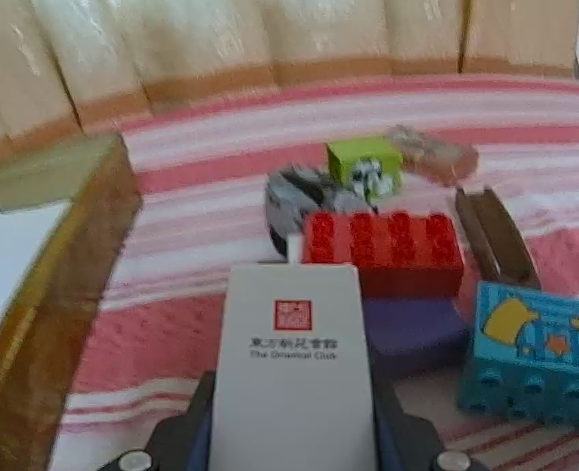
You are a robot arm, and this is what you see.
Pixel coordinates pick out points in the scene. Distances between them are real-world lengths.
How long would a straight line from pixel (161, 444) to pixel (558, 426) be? It comes to 0.138 meters.
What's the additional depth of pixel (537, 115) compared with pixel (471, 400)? Pixel (537, 115) sits 0.263 meters further back.
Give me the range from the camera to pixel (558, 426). 0.120 meters or so.
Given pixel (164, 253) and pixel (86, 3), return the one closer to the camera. Going with pixel (164, 253).
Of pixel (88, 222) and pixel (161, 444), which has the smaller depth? Pixel (161, 444), by the look of it.
